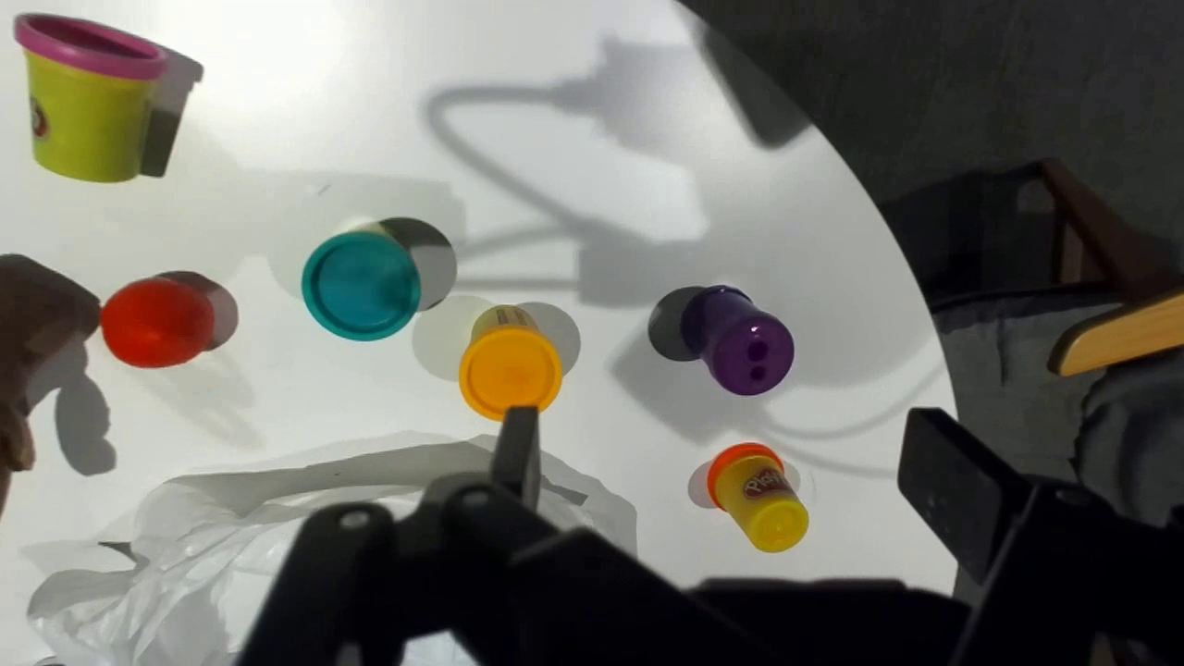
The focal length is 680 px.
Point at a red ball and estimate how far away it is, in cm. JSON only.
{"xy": [156, 321], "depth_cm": 30.5}
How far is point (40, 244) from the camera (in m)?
0.324
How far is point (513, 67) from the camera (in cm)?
33.1
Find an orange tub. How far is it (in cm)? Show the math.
Pixel: (511, 365)
Endpoints: (460, 370), (556, 351)
Size in the image = √((556 − 460)² + (370 − 351)²) = 98 px
Real size ≈ 4.8 cm
Distance from the camera = focal length × real size ÷ size in the image = 680 × 4.8 ÷ 98 = 33.3 cm
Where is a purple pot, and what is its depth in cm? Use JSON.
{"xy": [748, 351], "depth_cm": 35.5}
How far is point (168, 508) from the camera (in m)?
0.365
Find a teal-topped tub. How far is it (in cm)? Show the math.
Pixel: (361, 284)
Endpoints: (309, 312), (413, 260)
Size in the image = √((413 − 309)² + (312 − 260)²) = 116 px
Real size ≈ 5.1 cm
Distance from the camera = focal length × real size ÷ size in the image = 680 × 5.1 ÷ 116 = 29.9 cm
